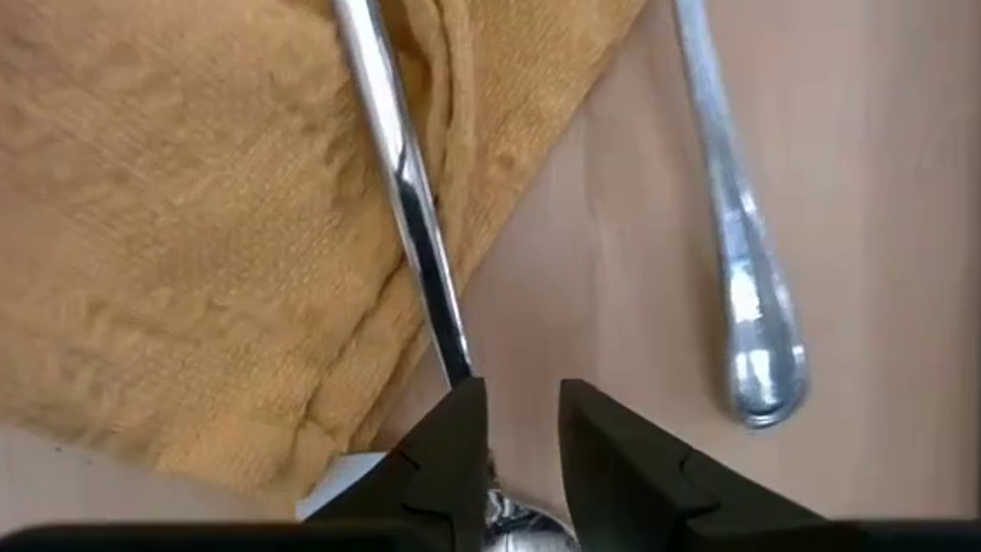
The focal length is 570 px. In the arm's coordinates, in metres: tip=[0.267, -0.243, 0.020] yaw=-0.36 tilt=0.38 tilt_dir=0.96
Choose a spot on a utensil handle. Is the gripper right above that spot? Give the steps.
Utensil handle: pixel (358, 41)
Going straight down, the gripper lands at: (500, 397)
Offset right in the image ≈ -0.030 m
Offset up in the image ≈ 0.068 m
Image right, in the arm's axes = (cos(yaw), sin(yaw)) = (cos(-0.36), sin(-0.36)) = (0.936, -0.352)
Image up, in the arm's axes = (-sin(yaw), cos(yaw)) = (0.352, 0.936)
Move = offset right × image right + offset up × image up = -0.030 × (0.936, -0.352) + 0.068 × (0.352, 0.936) = (-0.004, 0.074) m
New position = tip + move = (0.267, -0.243) + (-0.004, 0.074) = (0.263, -0.169) m
Length of the move = √((-0.004)² + 0.074²) = 0.074 m
Lined up (within 0.02 m)? 0.074 ≥ 0.02, so no
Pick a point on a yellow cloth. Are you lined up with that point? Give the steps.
Yellow cloth: pixel (203, 385)
Going straight down, the gripper lands at: (500, 397)
Offset right in the image ≈ -0.061 m
Offset up in the image ≈ 0.005 m
Image right, in the arm's axes = (cos(yaw), sin(yaw)) = (cos(-0.36), sin(-0.36)) = (0.936, -0.352)
Image up, in the arm's axes = (-sin(yaw), cos(yaw)) = (0.352, 0.936)
Move = offset right × image right + offset up × image up = -0.061 × (0.936, -0.352) + 0.005 × (0.352, 0.936) = (-0.055, 0.026) m
New position = tip + move = (0.267, -0.243) + (-0.055, 0.026) = (0.212, -0.217) m
Length of the move = √((-0.055)² + 0.026²) = 0.061 m
Lined up (within 0.02 m)? 0.061 ≥ 0.02, so no
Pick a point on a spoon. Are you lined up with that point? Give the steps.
Spoon: pixel (767, 357)
Going straight down, the gripper lands at: (500, 397)
Offset right in the image ≈ 0.063 m
Offset up in the image ≈ 0.009 m
Image right, in the arm's axes = (cos(yaw), sin(yaw)) = (cos(-0.36), sin(-0.36)) = (0.936, -0.352)
Image up, in the arm's axes = (-sin(yaw), cos(yaw)) = (0.352, 0.936)
Move = offset right × image right + offset up × image up = 0.063 × (0.936, -0.352) + 0.009 × (0.352, 0.936) = (0.062, -0.014) m
New position = tip + move = (0.267, -0.243) + (0.062, -0.014) = (0.329, -0.257) m
Length of the move = √(0.062² + (-0.014)²) = 0.064 m
Lined up (within 0.02 m)? 0.064 ≥ 0.02, so no
